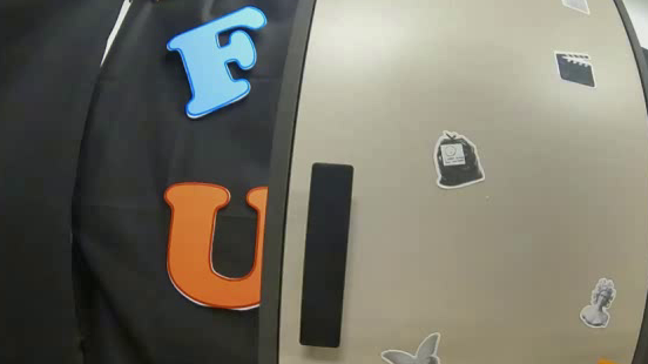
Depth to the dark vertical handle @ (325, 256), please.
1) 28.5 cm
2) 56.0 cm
1
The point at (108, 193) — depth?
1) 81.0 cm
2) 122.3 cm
1
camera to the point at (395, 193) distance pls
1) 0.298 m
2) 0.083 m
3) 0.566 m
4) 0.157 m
1
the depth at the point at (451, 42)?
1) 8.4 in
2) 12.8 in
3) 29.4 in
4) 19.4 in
2
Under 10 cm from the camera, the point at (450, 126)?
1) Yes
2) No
2
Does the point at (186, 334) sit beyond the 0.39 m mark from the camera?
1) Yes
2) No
1
